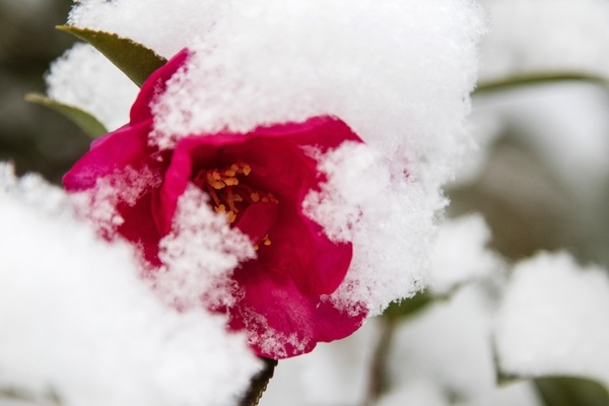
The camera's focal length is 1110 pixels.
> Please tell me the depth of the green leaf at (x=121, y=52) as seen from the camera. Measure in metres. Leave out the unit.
0.205
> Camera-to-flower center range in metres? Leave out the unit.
0.228
